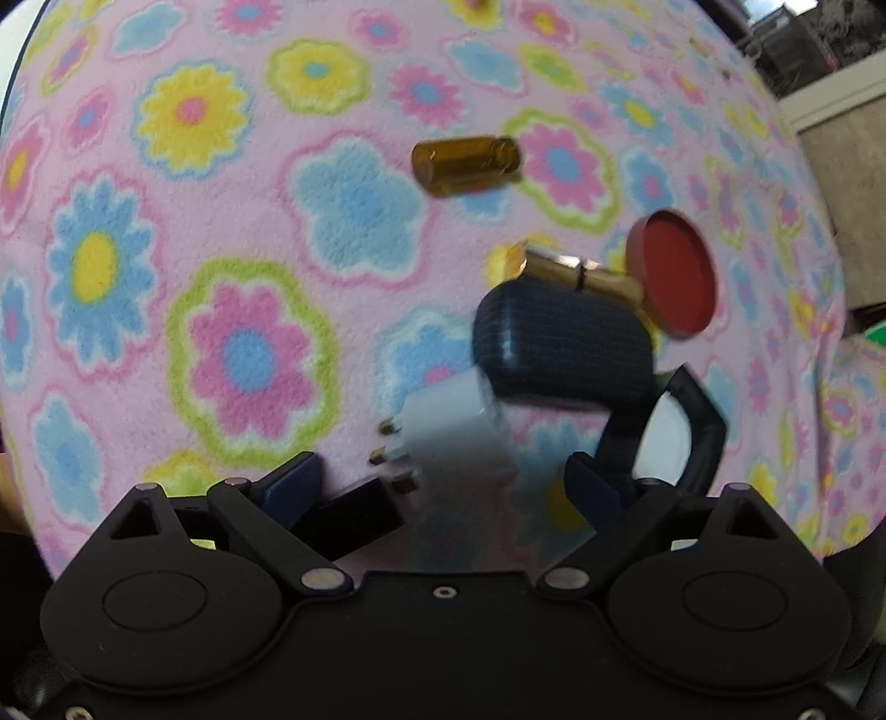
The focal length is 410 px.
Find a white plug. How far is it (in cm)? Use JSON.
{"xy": [450, 426], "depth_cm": 12.5}
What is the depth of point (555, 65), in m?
0.223
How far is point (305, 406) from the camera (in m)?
0.146
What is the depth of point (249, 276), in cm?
14.0
